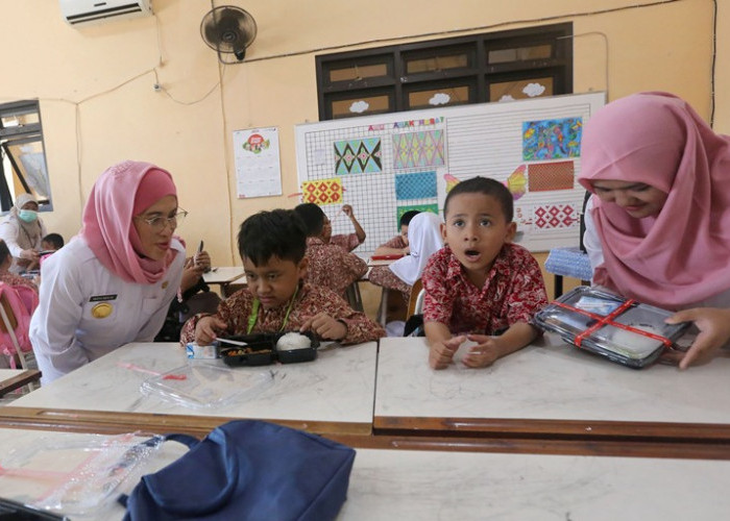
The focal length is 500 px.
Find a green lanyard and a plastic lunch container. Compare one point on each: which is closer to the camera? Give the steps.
Green lanyard: pixel (256, 313), depth ≈ 133.8 cm
Plastic lunch container: pixel (610, 325), depth ≈ 102.6 cm
Comparison: 102.6 < 133.8
Closer: plastic lunch container
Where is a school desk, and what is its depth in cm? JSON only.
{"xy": [275, 401], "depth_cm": 91.9}
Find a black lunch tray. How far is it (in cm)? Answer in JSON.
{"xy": [264, 350], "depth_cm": 110.2}
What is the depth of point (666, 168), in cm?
114.5
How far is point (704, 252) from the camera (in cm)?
113.2
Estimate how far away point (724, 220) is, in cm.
113.3
